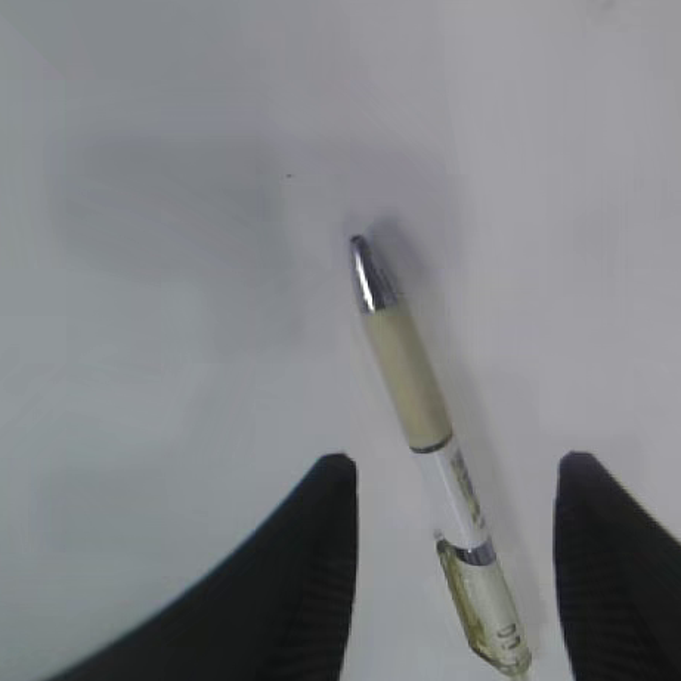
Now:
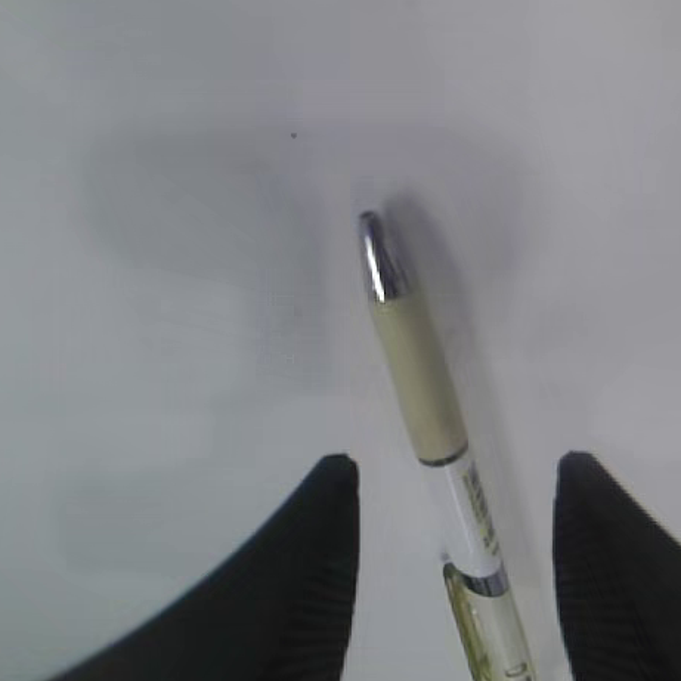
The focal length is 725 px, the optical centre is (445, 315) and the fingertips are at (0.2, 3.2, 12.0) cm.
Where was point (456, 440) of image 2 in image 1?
[443, 429]
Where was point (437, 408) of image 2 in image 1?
[425, 401]
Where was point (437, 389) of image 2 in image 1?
[424, 384]
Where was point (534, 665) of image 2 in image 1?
[522, 626]
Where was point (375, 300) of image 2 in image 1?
[366, 311]
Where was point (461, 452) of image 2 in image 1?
[447, 439]
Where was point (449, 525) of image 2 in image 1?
[440, 504]
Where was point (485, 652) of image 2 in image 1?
[478, 617]
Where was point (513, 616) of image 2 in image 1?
[501, 582]
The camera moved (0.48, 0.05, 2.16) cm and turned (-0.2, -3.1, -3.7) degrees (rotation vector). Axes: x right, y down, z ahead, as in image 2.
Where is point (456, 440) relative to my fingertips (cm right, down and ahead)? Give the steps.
Same point in image 1: (443, 429)
Lens distortion: small
With the camera's turn undone = (443, 429) rotated by (0.2, 3.1, 3.7) degrees = (475, 427)
Parallax in x = 475 - 456 = 19 px
Pixels from centre = 475 - 445 = 30 px
Depth = (focal length * move right - pixels from centre * move ahead) / parallax = (725 * 0.48 - 30 * 2.16) / 19 = (348 - 64.8) / 19 = 283.2 / 19 = 14.9 cm
Right of the camera = (x - centre x) * depth / focal length = (456 - 445) * 14.9 / 725 = 0.2 cm
Down from the camera = (y - centre y) * depth / focal length = (440 - 315) * 14.9 / 725 = 2.6 cm
Offset = (right, down, depth) - fingertips = (0.2, 2.6, 14.9) - (0.2, 3.2, 12.0) = (0.0, -0.6, 2.9) cm
Between the fingers? no
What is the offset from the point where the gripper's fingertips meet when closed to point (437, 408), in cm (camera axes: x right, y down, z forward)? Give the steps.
Same point in image 1: (425, 401)
Lens distortion: small
With the camera's turn undone = (425, 401) rotated by (0.2, 3.1, 3.7) degrees = (459, 398)
Parallax in x = 459 - 437 = 22 px
Pixels from centre = 459 - 445 = 14 px
Depth = (focal length * move right - pixels from centre * move ahead) / parallax = (725 * 0.48 - 14 * 2.16) / 22 = (348 - 30.24) / 22 = 317.76 / 22 = 14.4 cm
Right of the camera = (x - centre x) * depth / focal length = (437 - 445) * 14.4 / 725 = -0.2 cm
Down from the camera = (y - centre y) * depth / focal length = (408 - 315) * 14.4 / 725 = 1.8 cm
Offset = (right, down, depth) - fingertips = (-0.2, 1.8, 14.4) - (0.2, 3.2, 12.0) = (-0.4, -1.4, 2.4) cm
Between the fingers? no
